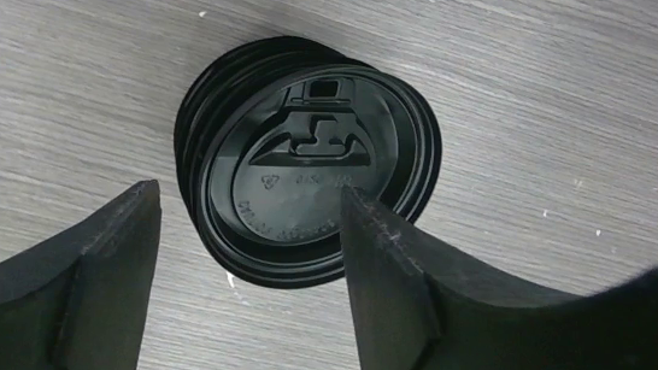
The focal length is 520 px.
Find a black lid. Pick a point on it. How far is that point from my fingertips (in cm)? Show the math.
Where the fingertips would meet: pixel (247, 199), depth ≈ 14.9 cm
Black lid: pixel (300, 124), depth ≈ 18.4 cm
Ahead = object depth - fingertip depth = 18.4 - 14.9 = 3.5 cm
Right of the fingertips ≈ 1.8 cm
Down from the fingertips ≈ -2.2 cm
Distance = sqrt(ahead^2 + right^2 + down^2) = sqrt(3.5^2 + 1.8^2 + (-2.2)^2) = 4.5 cm
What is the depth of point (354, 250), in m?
0.127
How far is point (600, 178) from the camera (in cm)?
27.0
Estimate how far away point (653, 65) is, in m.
0.256
